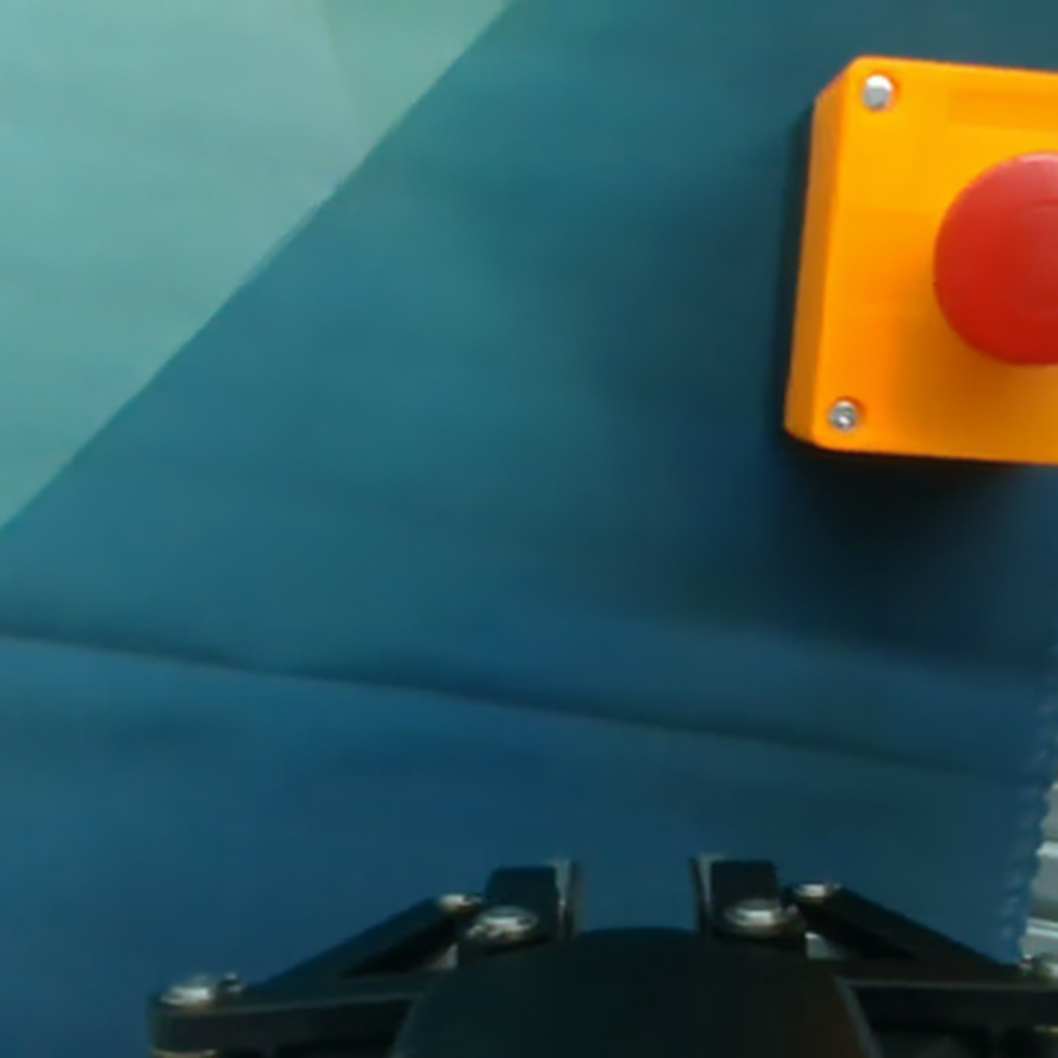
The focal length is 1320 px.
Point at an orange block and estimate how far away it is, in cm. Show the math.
Location: (994, 174)
Opposite edges: (972, 456), (1009, 73)
Apparent size = √((1009 - 972)² + (456 - 73)²) = 385 px
Real size ≈ 7.7 cm
Distance from the camera = focal length × real size / apparent size = 1320 × 7.7 / 385 = 26.4 cm
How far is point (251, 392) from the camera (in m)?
0.32
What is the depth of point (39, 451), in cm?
32.1
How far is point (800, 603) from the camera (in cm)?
34.0
